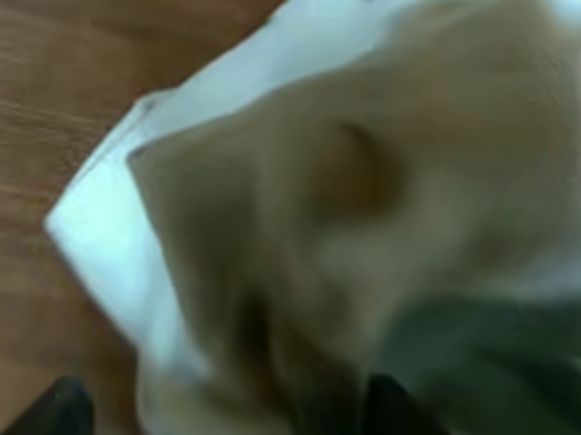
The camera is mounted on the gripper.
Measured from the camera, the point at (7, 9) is 117 millimeters away.
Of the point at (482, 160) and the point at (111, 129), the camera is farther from the point at (482, 160).
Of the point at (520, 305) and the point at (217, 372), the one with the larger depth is the point at (520, 305).
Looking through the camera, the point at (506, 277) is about 162 millimeters away.
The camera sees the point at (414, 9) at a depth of 144 millimeters.
